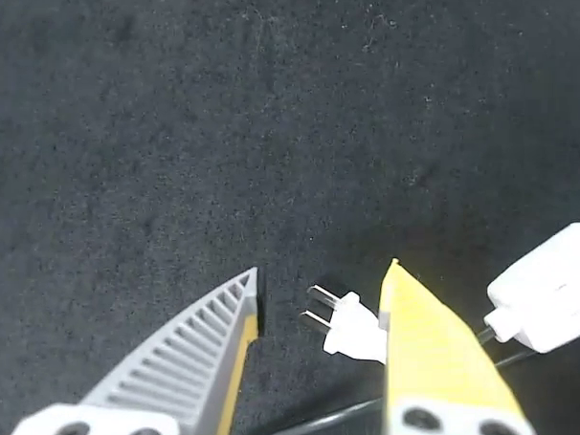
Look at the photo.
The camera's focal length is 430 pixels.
- the small two-prong plug at (x=351, y=327) depth (from camera) (centimetres): 17
- the white socket block at (x=553, y=288) depth (centimetres): 16
- camera-to-black counter at (x=133, y=134) distance (centimetres): 18
- depth order pixel (x=189, y=336) vs pixel (x=226, y=88) - farther: pixel (x=226, y=88)
- pixel (x=241, y=132) distance to camera (centimetres): 18
- pixel (x=301, y=273) z distance from camera (centimetres): 18
- pixel (x=534, y=129) distance to camera (centimetres): 18
